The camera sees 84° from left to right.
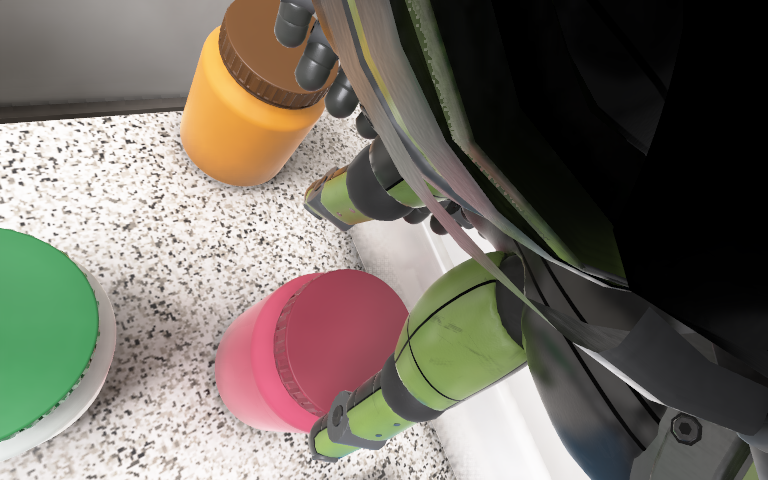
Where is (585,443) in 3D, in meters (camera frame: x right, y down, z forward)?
(0.035, 0.036, 0.075)

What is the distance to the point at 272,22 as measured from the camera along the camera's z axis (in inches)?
10.90

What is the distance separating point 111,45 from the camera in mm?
941

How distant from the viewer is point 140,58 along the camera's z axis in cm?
101.3

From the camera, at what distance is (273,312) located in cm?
24.2

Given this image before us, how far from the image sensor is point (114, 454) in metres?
0.265

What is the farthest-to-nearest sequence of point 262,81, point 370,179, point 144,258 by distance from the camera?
point 144,258, point 262,81, point 370,179

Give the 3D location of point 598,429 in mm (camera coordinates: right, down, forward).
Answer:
(35, 31, 70)

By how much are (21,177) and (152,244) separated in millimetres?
90

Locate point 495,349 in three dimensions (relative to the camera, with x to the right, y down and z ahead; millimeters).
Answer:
(25, 25, 97)

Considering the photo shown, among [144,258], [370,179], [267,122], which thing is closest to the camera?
[370,179]

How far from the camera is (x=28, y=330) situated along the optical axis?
0.532 ft

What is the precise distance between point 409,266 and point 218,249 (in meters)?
0.154

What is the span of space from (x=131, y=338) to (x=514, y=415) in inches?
10.87

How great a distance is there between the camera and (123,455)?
0.268 m

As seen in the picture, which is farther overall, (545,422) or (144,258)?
(545,422)

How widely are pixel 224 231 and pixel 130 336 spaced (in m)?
0.102

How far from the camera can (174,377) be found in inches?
11.66

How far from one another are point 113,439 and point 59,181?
0.177 m

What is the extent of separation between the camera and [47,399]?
0.158 metres

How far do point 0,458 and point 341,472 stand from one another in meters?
0.225

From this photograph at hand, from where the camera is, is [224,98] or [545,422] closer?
[224,98]
